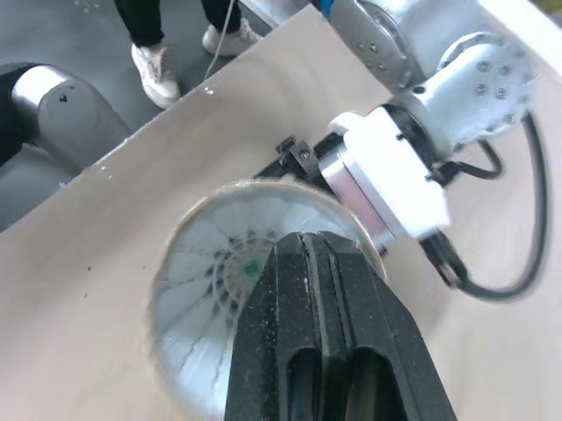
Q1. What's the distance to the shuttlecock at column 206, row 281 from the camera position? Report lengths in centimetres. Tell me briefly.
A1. Looks like 13.3 centimetres.

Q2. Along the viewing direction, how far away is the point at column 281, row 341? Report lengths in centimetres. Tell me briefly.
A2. Close to 5.8 centimetres.

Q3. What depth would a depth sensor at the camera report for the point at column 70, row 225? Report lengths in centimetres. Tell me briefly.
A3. Approximately 21.7 centimetres.

